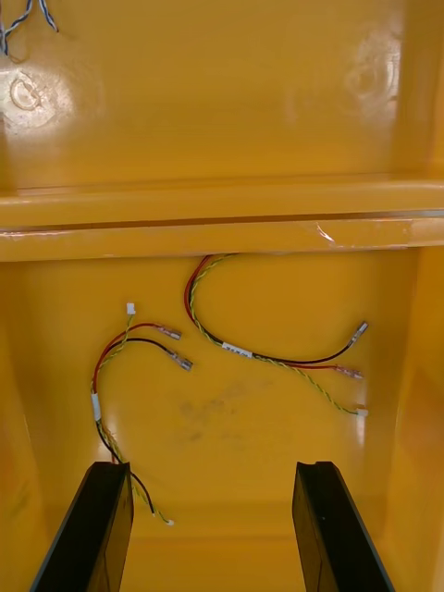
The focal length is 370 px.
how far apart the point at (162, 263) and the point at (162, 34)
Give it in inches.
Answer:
Around 5.4 inches, point to point.
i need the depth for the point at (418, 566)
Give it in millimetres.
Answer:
Its depth is about 267 millimetres.
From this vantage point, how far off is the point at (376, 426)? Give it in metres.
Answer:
About 0.289 metres.
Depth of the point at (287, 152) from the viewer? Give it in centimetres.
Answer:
Estimated at 23.2 centimetres.
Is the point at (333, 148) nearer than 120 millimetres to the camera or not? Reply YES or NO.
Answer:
NO
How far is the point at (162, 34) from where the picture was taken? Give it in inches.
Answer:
Maybe 8.4 inches.
